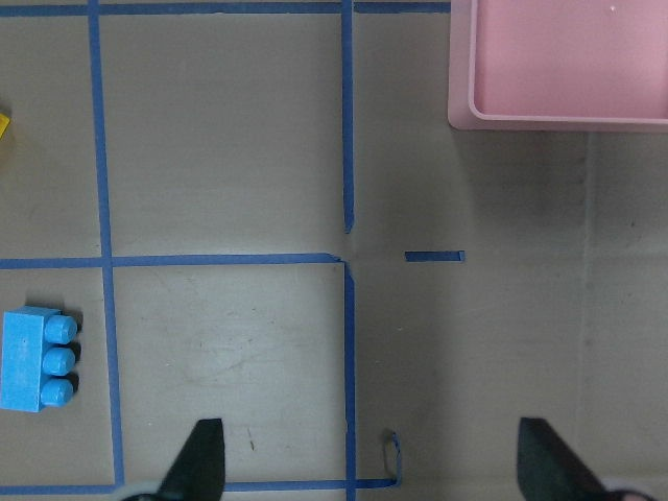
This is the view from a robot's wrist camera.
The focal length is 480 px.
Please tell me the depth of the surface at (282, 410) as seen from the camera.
499 mm.
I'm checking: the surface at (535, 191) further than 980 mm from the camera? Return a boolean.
False
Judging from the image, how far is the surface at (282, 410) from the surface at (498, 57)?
410 mm.
